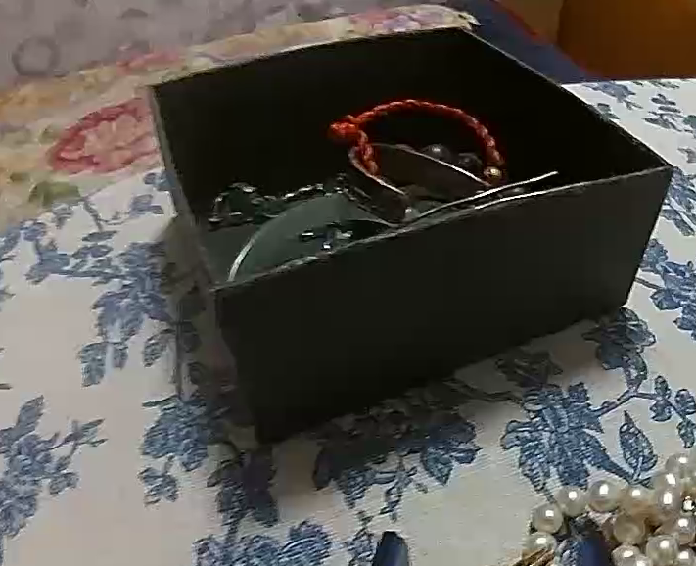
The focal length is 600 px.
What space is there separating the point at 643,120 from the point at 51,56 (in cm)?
192.9

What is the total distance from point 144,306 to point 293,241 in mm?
57

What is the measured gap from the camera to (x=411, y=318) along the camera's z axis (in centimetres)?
14.8

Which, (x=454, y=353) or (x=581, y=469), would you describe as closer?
(x=581, y=469)

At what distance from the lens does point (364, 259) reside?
129 millimetres

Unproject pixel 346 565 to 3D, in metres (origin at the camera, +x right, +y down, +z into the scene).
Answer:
(-0.003, 0.065, 0.130)

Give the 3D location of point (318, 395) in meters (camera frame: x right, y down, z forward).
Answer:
(-0.008, 0.028, 0.151)

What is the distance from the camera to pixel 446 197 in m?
0.231

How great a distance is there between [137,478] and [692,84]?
0.399 m

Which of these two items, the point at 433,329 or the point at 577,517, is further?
the point at 433,329

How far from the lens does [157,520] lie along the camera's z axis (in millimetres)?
143

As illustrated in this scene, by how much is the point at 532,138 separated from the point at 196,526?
170mm

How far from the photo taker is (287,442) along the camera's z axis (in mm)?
158

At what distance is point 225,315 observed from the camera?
12.3 cm

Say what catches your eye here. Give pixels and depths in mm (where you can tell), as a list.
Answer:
- desk [7,418]: 173 mm
- red cord bracelet [418,119]
- black box [438,310]: 150 mm

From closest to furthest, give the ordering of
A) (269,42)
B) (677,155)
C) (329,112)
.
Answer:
(329,112), (677,155), (269,42)

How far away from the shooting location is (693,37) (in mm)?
1283

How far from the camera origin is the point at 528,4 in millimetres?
1665
